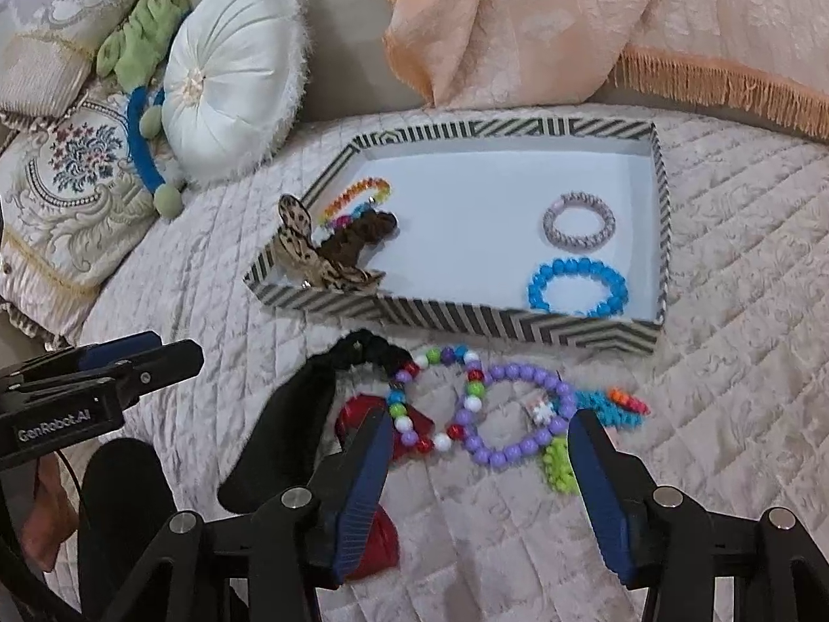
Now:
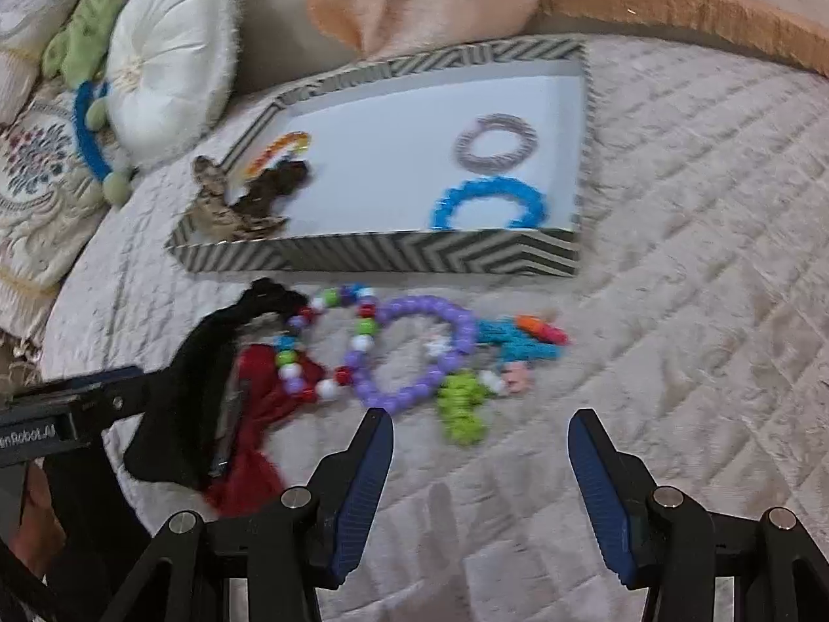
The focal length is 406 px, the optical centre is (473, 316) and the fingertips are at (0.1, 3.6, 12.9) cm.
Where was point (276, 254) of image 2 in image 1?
[376, 308]
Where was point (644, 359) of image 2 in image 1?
[704, 427]
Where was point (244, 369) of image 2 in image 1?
[352, 417]
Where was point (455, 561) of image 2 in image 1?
[551, 588]
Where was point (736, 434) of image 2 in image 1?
[770, 488]
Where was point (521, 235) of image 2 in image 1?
[618, 323]
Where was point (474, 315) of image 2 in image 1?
[572, 385]
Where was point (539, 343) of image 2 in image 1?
[625, 412]
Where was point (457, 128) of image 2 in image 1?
[544, 203]
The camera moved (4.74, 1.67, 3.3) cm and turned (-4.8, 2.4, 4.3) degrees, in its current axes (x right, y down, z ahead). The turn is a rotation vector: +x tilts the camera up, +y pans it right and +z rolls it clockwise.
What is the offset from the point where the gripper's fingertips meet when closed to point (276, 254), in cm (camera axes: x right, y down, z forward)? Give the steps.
Same point in image 1: (376, 308)
Lens distortion: too large to triangulate
Depth by eye ~ 23.4 cm
Right of the camera ~ -12.5 cm
Down from the camera ~ -3.9 cm
Offset = (right, down, depth) - fingertips = (-12.5, -3.9, 23.4) - (0.1, 3.6, 12.9) = (-12.6, -7.5, 10.5) cm
Would closing now pinch that exact spot? no
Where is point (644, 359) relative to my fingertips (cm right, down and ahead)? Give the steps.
Same point in image 1: (704, 427)
Lens distortion: too large to triangulate
Depth by eye ~ 16.8 cm
Right of the camera ~ 7.6 cm
Down from the camera ~ 1.9 cm
Offset = (right, down, depth) - fingertips = (7.6, 1.9, 16.8) - (0.1, 3.6, 12.9) = (7.5, -1.7, 3.9) cm
Would closing now pinch that exact spot? no
